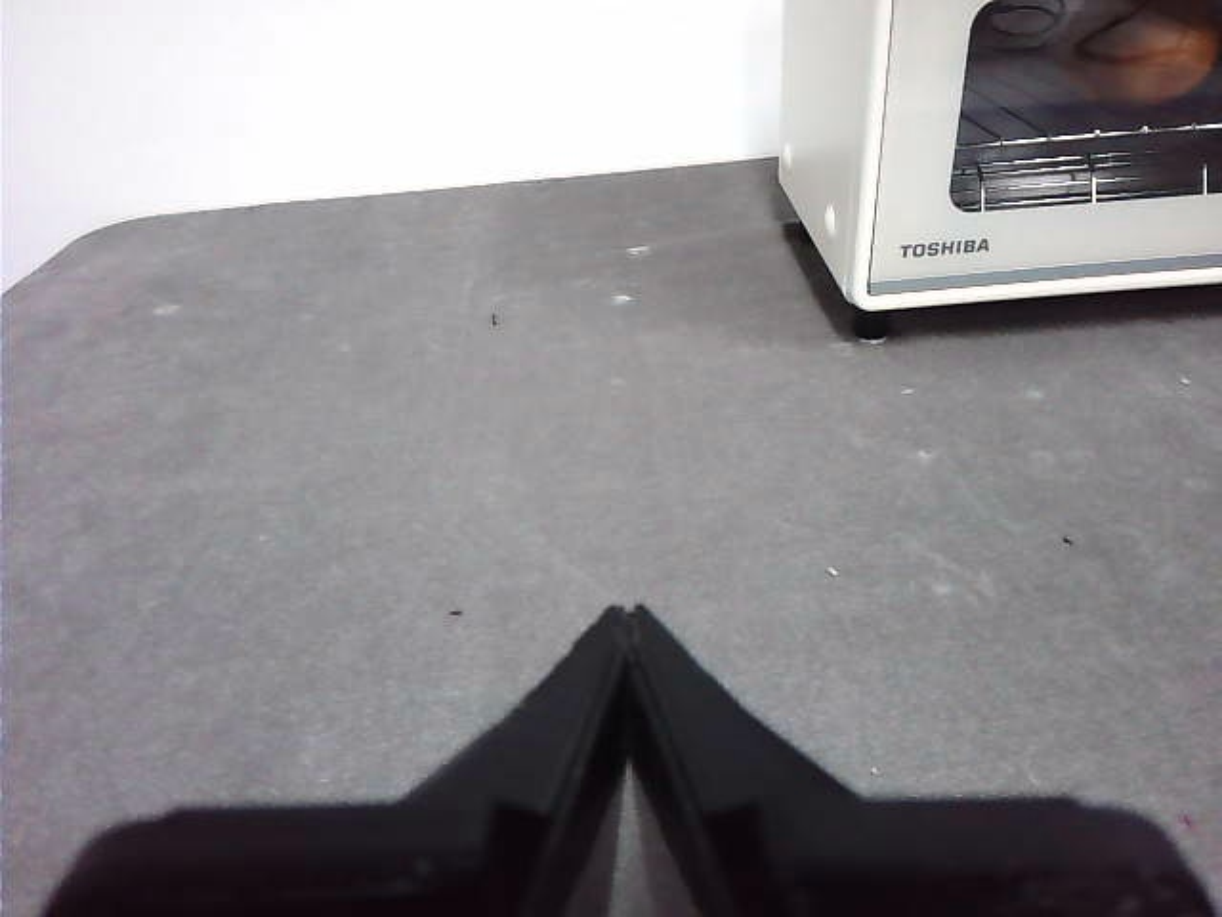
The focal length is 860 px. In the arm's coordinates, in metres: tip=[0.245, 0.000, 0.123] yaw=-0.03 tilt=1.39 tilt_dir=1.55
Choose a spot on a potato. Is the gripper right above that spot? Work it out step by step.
Potato: pixel (1150, 63)
Where the gripper would land: below the image
Gap right in the image ≈ 0.220 m
Gap up in the image ≈ 0.303 m
Image right, in the arm's axes = (cos(yaw), sin(yaw)) = (cos(-0.03), sin(-0.03)) = (1.000, -0.030)
Image up, in the arm's axes = (-sin(yaw), cos(yaw)) = (0.030, 1.000)
Move = gap right * image right + gap up * image up = 0.220 * (1.000, -0.030) + 0.303 * (0.030, 1.000) = (0.229, 0.296) m
Target = tip + move = (0.245, 0.000) + (0.229, 0.296) = (0.474, 0.296) m
Length of the move = sqrt(0.229^2 + 0.296^2) = 0.374 m
Lined up (within 0.02 m)? 0.374 >= 0.02, so no
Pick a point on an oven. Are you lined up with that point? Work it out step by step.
Oven: pixel (898, 136)
Where the gripper would land: below the image
Gap right in the image ≈ 0.117 m
Gap up in the image ≈ 0.300 m
Image right, in the arm's axes = (cos(yaw), sin(yaw)) = (cos(-0.03), sin(-0.03)) = (1.000, -0.030)
Image up, in the arm's axes = (-sin(yaw), cos(yaw)) = (0.030, 1.000)
Move = gap right * image right + gap up * image up = 0.117 * (1.000, -0.030) + 0.300 * (0.030, 1.000) = (0.126, 0.296) m
Target = tip + move = (0.245, 0.000) + (0.126, 0.296) = (0.371, 0.296) m
Length of the move = sqrt(0.126^2 + 0.296^2) = 0.322 m
Lined up (within 0.02 m)? 0.322 >= 0.02, so no
